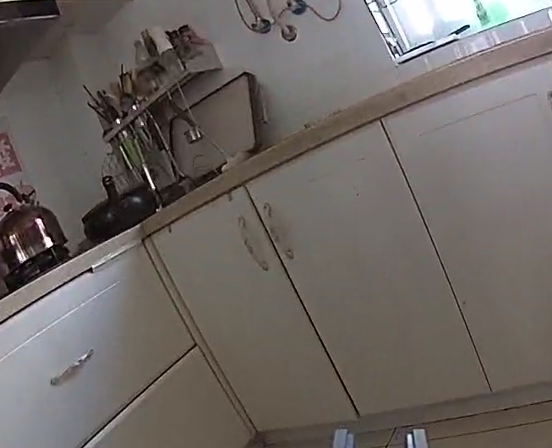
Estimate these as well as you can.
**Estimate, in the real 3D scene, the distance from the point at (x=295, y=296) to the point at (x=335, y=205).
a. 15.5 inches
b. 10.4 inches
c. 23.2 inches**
b

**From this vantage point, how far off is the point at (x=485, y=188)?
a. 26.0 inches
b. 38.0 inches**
b

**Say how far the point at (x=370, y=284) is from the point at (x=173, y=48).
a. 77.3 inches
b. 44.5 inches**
b

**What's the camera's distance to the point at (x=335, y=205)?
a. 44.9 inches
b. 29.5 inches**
a

